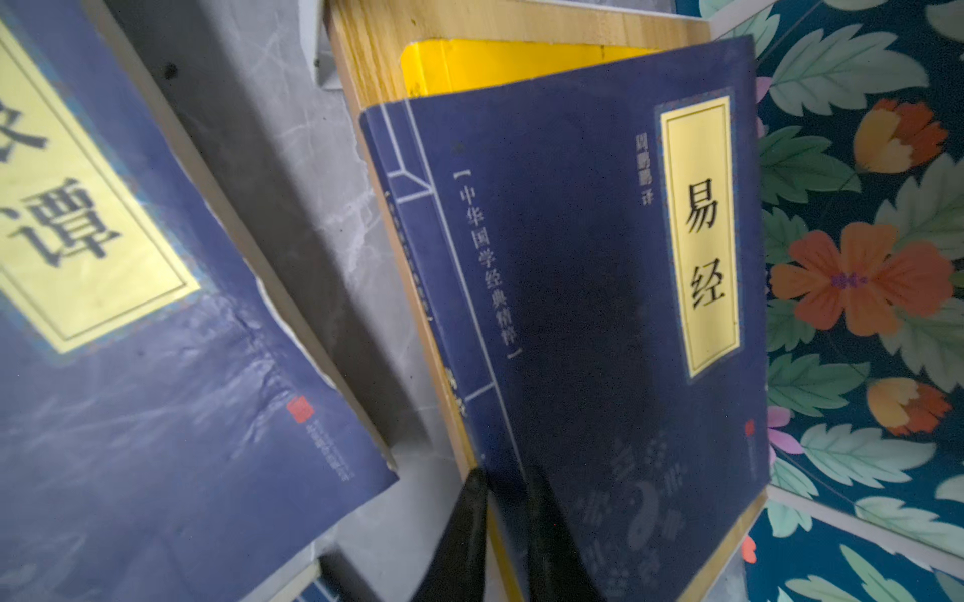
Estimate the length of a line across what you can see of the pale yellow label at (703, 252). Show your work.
Physical size: about 9.2 cm
Edges: (694, 104), (710, 364)
Apparent size = sqrt((710 - 694)^2 + (364 - 104)^2) = 260 px
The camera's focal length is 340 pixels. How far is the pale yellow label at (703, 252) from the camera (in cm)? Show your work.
Distance = focal length * physical size / apparent size = 340 * 9.2 / 260 = 12.0 cm
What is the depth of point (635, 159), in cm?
11.0
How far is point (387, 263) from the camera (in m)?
0.13
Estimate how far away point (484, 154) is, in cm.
8.5
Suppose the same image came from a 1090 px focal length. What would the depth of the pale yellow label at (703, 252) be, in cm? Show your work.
Distance = focal length * physical size / apparent size = 1090 * 9.2 / 260 = 38.6 cm
